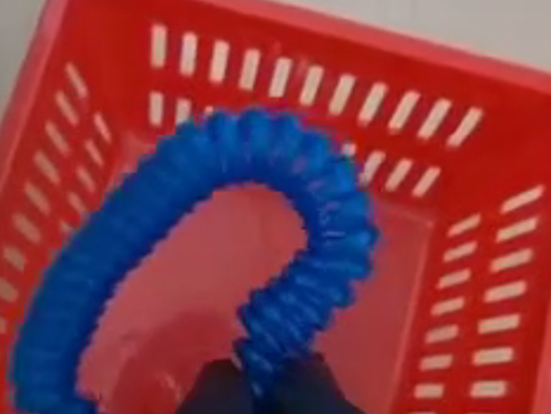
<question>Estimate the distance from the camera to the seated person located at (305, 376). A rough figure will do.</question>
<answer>Seated person not found</answer>
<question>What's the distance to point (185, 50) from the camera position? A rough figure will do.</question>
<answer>Around 20 centimetres</answer>
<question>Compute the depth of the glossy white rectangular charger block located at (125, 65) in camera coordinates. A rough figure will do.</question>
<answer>Glossy white rectangular charger block not visible</answer>
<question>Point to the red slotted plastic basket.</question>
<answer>(495, 270)</answer>
